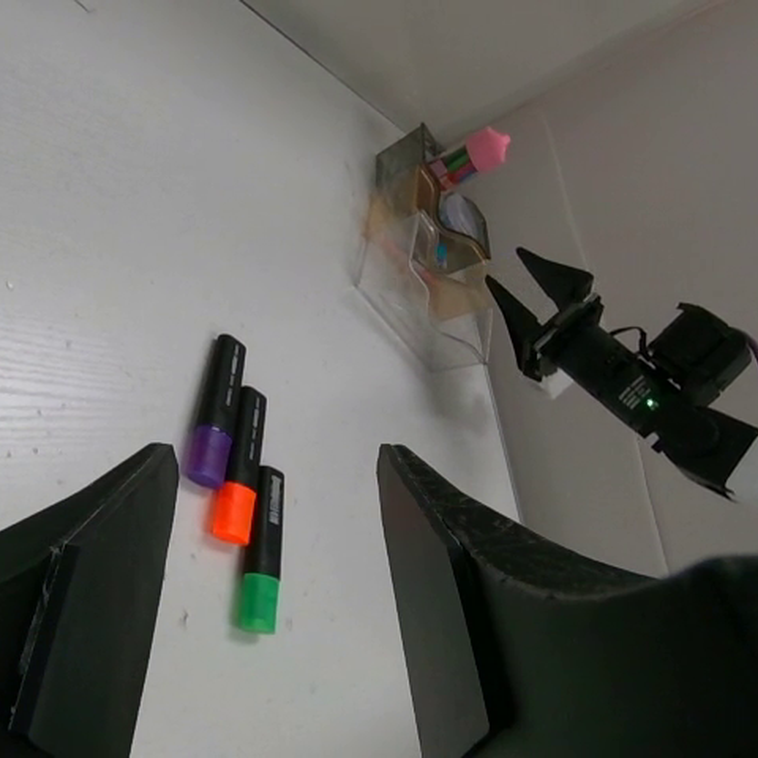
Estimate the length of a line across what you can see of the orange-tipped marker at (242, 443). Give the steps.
Real size: about 10.4 cm
Edge pixels: (228, 542), (250, 389)
Size in pixels = sqrt((250 - 228)^2 + (542 - 389)^2) = 155 px
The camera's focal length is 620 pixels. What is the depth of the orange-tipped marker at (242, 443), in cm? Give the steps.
Distance = focal length * real size / size in pixels = 620 * 10.4 / 155 = 41.6 cm
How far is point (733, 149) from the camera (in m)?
0.71
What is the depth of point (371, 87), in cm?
76.2
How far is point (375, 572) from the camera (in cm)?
49.8
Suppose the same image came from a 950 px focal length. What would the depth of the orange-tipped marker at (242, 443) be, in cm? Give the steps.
Distance = focal length * real size / size in pixels = 950 * 10.4 / 155 = 63.7 cm
